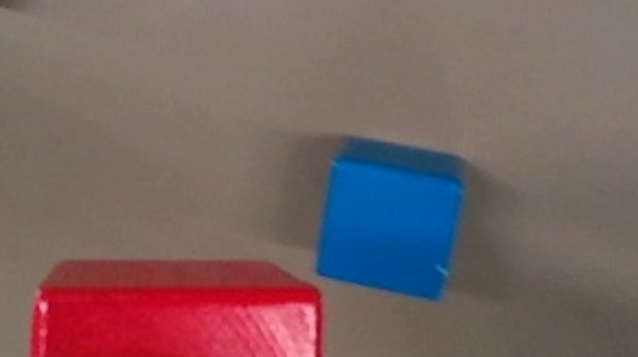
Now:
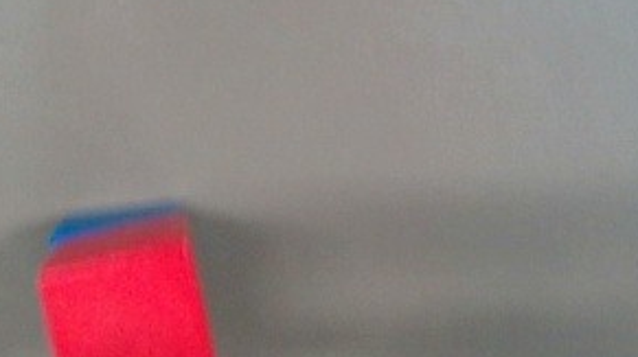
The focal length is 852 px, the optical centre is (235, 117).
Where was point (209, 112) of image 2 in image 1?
[516, 78]
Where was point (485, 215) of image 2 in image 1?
out of view
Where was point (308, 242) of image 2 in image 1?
[576, 230]
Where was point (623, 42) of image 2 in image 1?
out of view
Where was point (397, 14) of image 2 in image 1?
out of view
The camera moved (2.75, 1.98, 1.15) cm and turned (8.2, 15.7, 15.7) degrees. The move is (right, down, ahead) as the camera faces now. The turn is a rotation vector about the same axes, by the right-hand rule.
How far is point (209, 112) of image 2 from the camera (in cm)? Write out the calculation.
In image 1: (516, 78)
Lens distortion: small
Without the rotation = (516, 78) rotated by (-8.2, -15.7, -15.7) degrees = (272, 158)
Shift in x = 272 - 209 = 63 px
Pixels from centre = 272 - 235 = 37 px
Depth = (focal length * move right - pixels from centre * move ahead) / shift = (852 * 2.75 - 37 * 1.15) / 63 = (2343 - 42.55) / 63 = 2300.45 / 63 = 36.5 cm
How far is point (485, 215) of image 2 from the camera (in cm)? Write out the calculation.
In image 1: out of view, so can't triangulate
Depth ~ 37.1 cm
